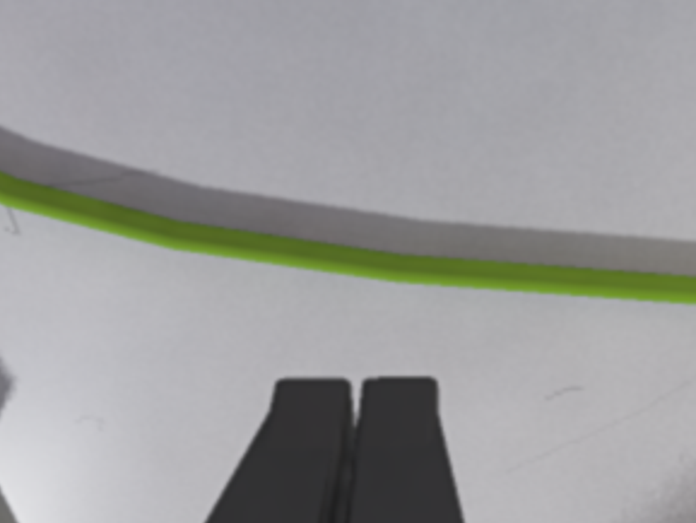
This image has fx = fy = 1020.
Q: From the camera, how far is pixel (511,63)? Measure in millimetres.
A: 106 mm or so.
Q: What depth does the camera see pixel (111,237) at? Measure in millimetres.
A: Its depth is about 125 mm.
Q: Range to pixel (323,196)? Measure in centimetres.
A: Pixel (323,196) sits about 11.9 cm away.
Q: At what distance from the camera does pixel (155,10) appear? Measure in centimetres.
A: The camera is 10.8 cm from pixel (155,10).
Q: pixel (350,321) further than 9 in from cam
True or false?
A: False.
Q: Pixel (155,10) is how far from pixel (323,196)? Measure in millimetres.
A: ~28 mm
